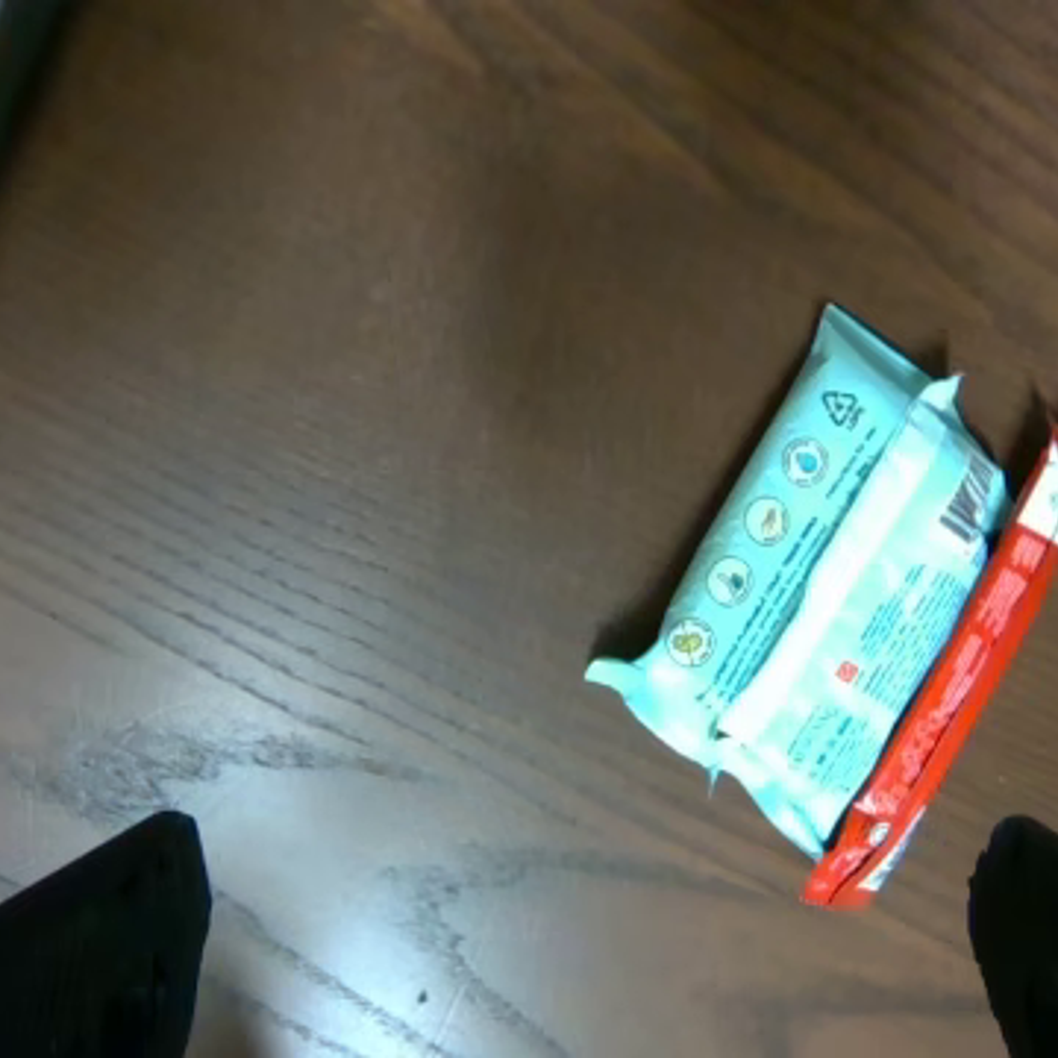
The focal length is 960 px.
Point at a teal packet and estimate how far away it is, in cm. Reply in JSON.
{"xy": [841, 556], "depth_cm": 25.3}
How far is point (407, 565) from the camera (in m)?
0.264
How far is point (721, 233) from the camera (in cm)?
26.5
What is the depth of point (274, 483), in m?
0.257
